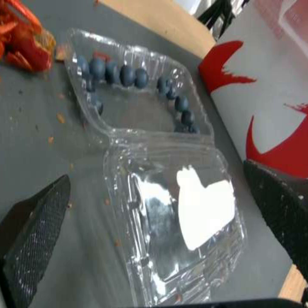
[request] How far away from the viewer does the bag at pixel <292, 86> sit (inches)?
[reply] That's 13.6 inches.
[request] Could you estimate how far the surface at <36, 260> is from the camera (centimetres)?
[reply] About 8.0 centimetres.
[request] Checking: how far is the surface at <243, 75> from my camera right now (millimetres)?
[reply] 408 millimetres.
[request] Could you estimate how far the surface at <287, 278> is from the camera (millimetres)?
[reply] 305 millimetres or so.
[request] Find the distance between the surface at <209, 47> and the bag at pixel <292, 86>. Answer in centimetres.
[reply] 43.5 centimetres
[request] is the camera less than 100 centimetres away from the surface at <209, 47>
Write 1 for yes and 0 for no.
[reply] 1
